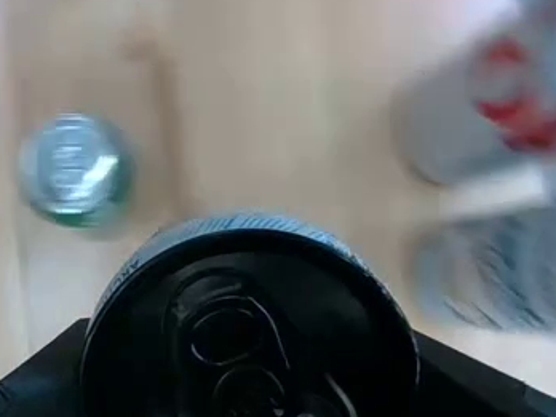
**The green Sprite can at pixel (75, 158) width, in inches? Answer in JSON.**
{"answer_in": 2.4}

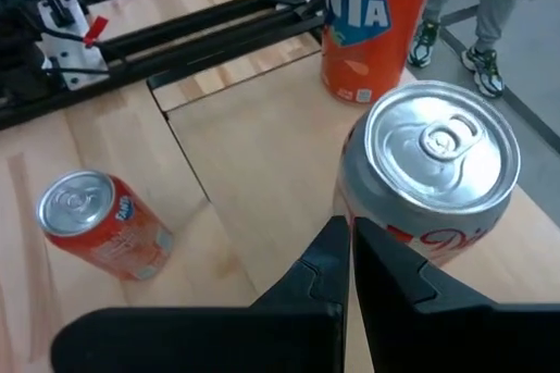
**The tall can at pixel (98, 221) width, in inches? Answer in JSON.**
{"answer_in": 2.6}

